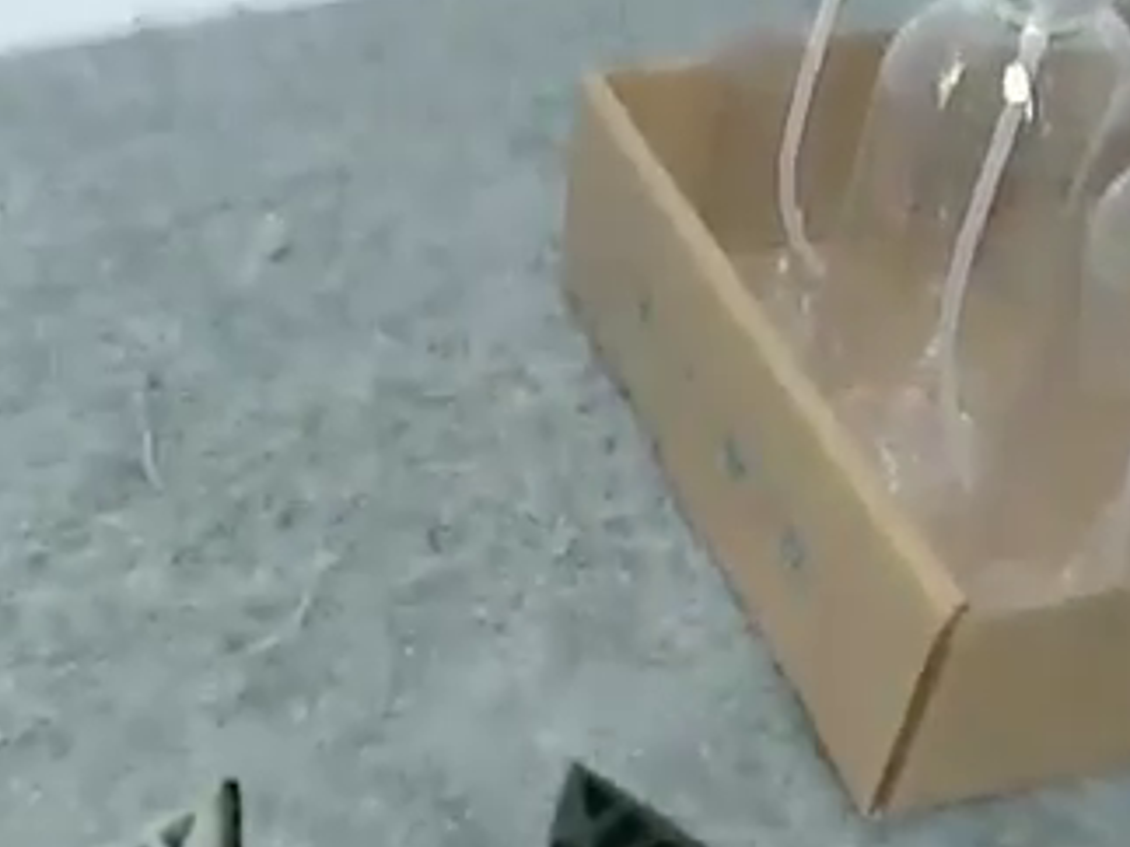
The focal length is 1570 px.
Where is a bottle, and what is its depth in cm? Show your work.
Position in the image: (1005, 96)
Edge pixels: (878, 74), (1113, 156)
Size in the image = √((1113 − 878)² + (156 − 74)²) = 249 px
Real size ≈ 4.1 cm
Distance = focal length × real size ÷ size in the image = 1570 × 4.1 ÷ 249 = 25.9 cm
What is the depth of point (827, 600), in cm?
27.3
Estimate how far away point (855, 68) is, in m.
0.323
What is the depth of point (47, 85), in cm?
45.7
